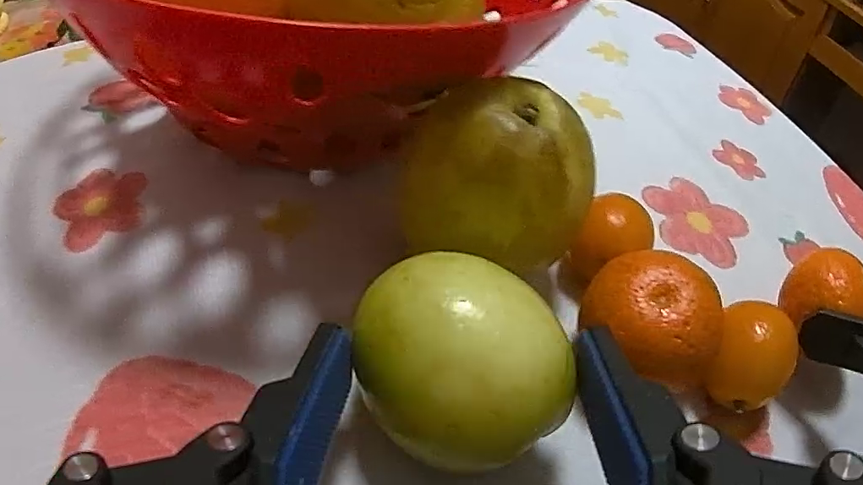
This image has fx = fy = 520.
**I'm curious how wide the large green fruit at (464, 362) is. [mm]**
48

**Estimate the camera's range to the large green fruit at (464, 362). [mm]**
103

**What's the camera depth reading for the red basket (mm)?**
133

